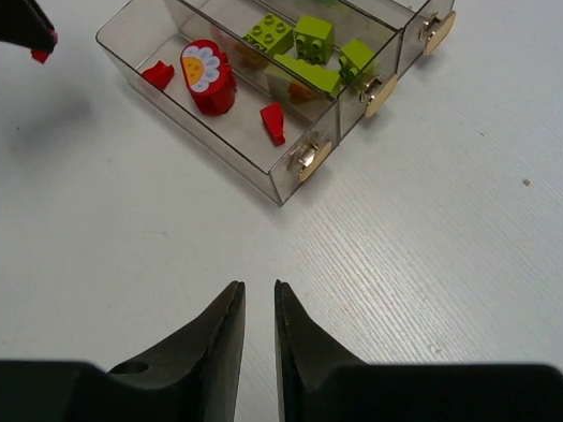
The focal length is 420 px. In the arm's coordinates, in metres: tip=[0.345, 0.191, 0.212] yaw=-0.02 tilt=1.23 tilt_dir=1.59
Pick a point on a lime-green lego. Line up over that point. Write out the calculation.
Lime-green lego: pixel (313, 32)
Going straight down, the gripper lands at: (301, 349)
Error right in the image ≈ 0.019 m
Error up in the image ≈ 0.272 m
Image right, in the arm's axes = (cos(yaw), sin(yaw)) = (cos(-0.02), sin(-0.02)) = (1.000, -0.020)
Image up, in the arm's axes = (-sin(yaw), cos(yaw)) = (0.020, 1.000)
Move = error right × image right + error up × image up = 0.019 × (1.000, -0.020) + 0.272 × (0.020, 1.000) = (0.024, 0.272) m
New position = tip + move = (0.345, 0.191) + (0.024, 0.272) = (0.369, 0.463) m
Length of the move = √(0.024² + 0.272²) = 0.273 m
Lined up before moving (within 0.02 m)? 0.273 ≥ 0.02, so no
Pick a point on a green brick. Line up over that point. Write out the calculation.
Green brick: pixel (354, 57)
Going straight down, the gripper lands at: (301, 349)
Error right in the image ≈ 0.053 m
Error up in the image ≈ 0.240 m
Image right, in the arm's axes = (cos(yaw), sin(yaw)) = (cos(-0.02), sin(-0.02)) = (1.000, -0.020)
Image up, in the arm's axes = (-sin(yaw), cos(yaw)) = (0.020, 1.000)
Move = error right × image right + error up × image up = 0.053 × (1.000, -0.020) + 0.240 × (0.020, 1.000) = (0.058, 0.239) m
New position = tip + move = (0.345, 0.191) + (0.058, 0.239) = (0.403, 0.430) m
Length of the move = √(0.058² + 0.239²) = 0.246 m
Lined up before moving (within 0.02 m)? 0.246 ≥ 0.02, so no
